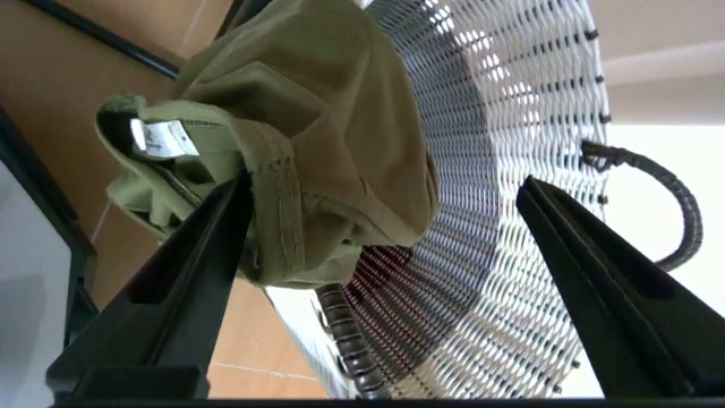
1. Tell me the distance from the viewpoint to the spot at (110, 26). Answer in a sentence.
From where the picture was taken, the spot at (110, 26) is about 511 mm away.
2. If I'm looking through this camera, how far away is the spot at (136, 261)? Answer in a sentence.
From the lens, the spot at (136, 261) is about 605 mm away.
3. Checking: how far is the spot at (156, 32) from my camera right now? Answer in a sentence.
The z-distance from the camera to the spot at (156, 32) is 535 mm.
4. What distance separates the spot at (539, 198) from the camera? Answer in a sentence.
The spot at (539, 198) appears at a camera distance of 150 mm.
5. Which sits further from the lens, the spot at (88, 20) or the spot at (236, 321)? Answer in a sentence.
Between the spot at (88, 20) and the spot at (236, 321), the one that lies farther from the camera is the spot at (236, 321).
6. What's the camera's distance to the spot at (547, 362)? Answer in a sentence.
The spot at (547, 362) appears at a camera distance of 389 mm.
